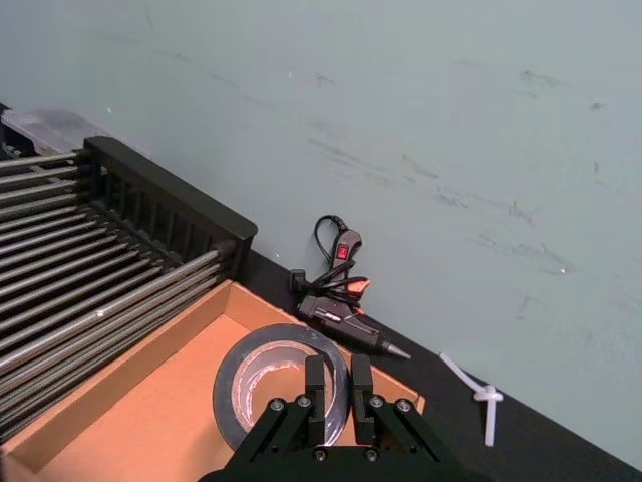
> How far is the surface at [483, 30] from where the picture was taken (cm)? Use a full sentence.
The surface at [483, 30] has a depth from the camera of 31.2 centimeters.
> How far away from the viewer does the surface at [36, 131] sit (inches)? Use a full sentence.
The surface at [36, 131] has a depth from the camera of 18.4 inches.
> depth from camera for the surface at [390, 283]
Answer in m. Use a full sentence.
The surface at [390, 283] appears at a camera distance of 0.425 meters.
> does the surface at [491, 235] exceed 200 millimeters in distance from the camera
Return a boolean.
true
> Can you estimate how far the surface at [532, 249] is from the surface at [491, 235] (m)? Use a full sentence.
As the crow flies, the surface at [491, 235] to the surface at [532, 249] is 0.037 meters.
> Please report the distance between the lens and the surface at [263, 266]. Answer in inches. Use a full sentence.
From the lens, the surface at [263, 266] is about 18.5 inches away.
